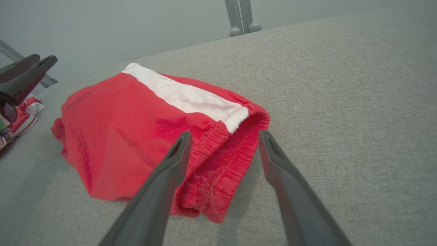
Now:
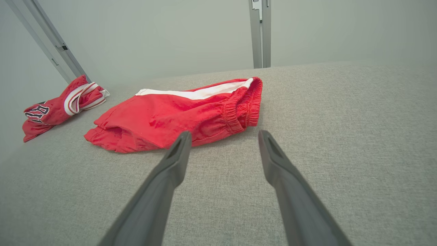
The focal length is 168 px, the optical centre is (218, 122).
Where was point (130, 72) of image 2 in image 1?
[82, 55]
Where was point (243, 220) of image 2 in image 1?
out of view
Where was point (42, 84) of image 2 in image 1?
out of view
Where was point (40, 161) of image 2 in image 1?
out of view
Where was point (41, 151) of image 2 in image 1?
out of view
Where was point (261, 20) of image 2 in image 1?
out of view
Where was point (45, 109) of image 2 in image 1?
out of view
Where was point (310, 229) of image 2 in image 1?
on the gripper
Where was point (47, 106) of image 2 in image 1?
out of view
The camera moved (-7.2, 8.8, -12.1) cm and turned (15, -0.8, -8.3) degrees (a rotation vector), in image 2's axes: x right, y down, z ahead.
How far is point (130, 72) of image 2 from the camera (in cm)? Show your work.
In image 1: (82, 55)
Lens distortion: too large to triangulate
Depth ≈ 90.4 cm
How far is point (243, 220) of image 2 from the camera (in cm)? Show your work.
In image 1: out of view, so can't triangulate
Depth ≈ 18.0 cm
